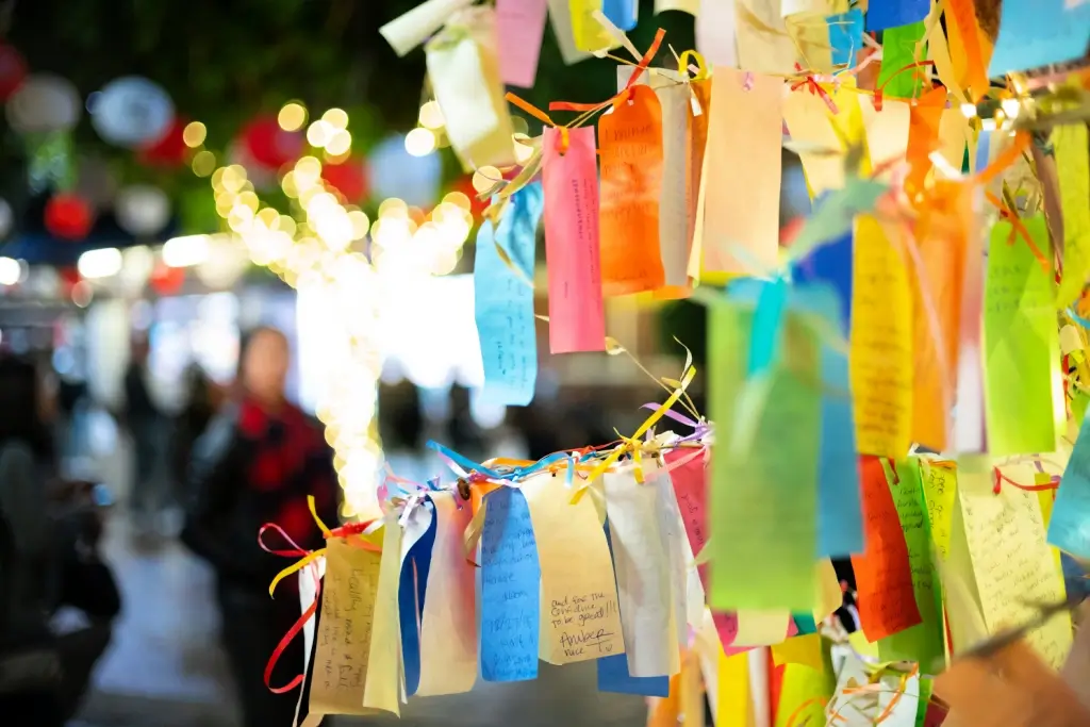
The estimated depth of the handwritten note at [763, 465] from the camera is 78.5cm.
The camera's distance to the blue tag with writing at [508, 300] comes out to 107.2cm.
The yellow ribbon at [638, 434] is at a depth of 109.9cm.
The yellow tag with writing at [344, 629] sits 106.3cm from the camera.
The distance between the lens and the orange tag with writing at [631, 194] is 102.7cm.
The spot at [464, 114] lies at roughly 104.1cm from the camera.
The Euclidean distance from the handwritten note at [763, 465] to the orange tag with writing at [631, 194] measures 29.7cm.
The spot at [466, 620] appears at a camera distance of 106.0cm.
